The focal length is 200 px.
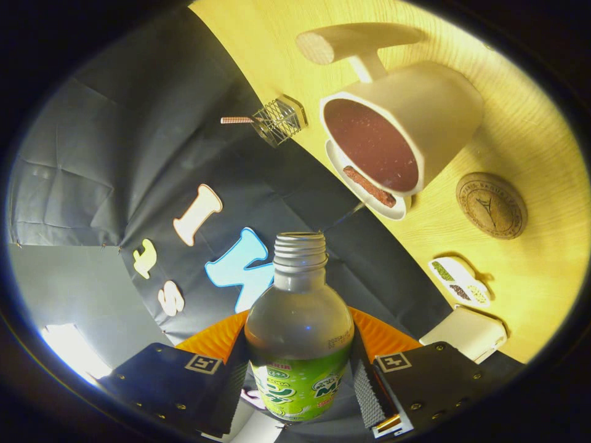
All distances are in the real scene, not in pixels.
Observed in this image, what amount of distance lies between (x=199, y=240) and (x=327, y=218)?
50.6cm

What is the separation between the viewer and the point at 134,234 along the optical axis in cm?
94.4

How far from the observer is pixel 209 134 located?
2.302 feet

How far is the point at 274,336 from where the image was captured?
85mm

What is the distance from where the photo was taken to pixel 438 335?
11.58 inches

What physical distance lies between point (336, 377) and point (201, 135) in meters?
0.895

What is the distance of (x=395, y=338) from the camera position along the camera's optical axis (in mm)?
82

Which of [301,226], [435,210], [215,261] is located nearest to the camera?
[435,210]

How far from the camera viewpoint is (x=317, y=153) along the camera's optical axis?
46.0 cm

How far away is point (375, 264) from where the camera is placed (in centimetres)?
52.9

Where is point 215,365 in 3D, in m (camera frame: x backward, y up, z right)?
(-0.058, -0.069, -0.034)

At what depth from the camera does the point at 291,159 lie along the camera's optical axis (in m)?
0.647

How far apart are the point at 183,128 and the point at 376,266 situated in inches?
35.01

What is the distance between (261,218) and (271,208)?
50 millimetres

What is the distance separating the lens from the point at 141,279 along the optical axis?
2.925 feet

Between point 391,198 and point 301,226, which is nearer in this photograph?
point 391,198

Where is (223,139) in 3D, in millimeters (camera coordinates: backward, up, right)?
(-747, 394, -301)

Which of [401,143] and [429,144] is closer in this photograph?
[429,144]

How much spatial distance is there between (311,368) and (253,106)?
84.8 cm

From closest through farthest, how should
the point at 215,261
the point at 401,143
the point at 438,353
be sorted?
the point at 438,353 < the point at 401,143 < the point at 215,261

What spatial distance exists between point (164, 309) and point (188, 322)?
8.29 inches

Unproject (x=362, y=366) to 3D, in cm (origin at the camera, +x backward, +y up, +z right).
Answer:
(-6.7, -7.7, 3.1)

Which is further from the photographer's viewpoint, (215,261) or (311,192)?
(215,261)
